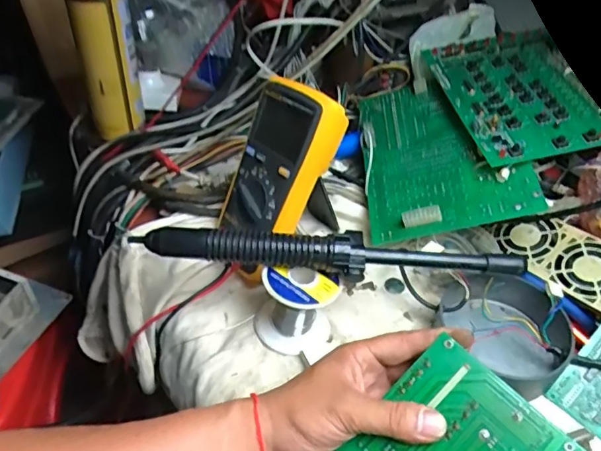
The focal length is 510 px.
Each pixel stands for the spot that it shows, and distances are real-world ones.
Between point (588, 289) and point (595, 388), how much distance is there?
0.277ft

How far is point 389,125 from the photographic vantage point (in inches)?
23.02

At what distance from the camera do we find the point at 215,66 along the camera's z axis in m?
0.727

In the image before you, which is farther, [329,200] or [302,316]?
[329,200]

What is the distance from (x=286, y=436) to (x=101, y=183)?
0.390m

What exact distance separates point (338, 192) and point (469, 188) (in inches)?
5.46

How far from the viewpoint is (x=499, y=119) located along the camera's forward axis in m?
0.510

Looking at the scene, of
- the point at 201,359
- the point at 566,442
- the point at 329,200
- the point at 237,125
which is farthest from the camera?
the point at 237,125

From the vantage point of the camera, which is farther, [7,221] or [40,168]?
[40,168]

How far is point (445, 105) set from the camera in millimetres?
564

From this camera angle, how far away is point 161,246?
1.314 feet

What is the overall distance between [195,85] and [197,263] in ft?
1.139

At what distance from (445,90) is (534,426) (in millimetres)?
368

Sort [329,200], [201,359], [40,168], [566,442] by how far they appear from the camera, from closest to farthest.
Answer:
[566,442] → [201,359] → [329,200] → [40,168]

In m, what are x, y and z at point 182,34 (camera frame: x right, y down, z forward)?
(-0.161, -0.262, 0.693)

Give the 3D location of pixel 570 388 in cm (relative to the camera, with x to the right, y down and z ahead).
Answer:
(21.8, 13.2, 40.9)

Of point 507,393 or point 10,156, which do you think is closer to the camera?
point 507,393

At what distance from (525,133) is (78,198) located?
0.516m

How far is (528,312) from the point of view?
1.518 ft

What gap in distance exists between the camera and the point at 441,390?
33.9cm

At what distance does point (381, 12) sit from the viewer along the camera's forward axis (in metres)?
0.646

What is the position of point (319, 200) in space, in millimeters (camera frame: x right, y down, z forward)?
(20, -26, 534)

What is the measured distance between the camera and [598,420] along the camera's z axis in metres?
0.397
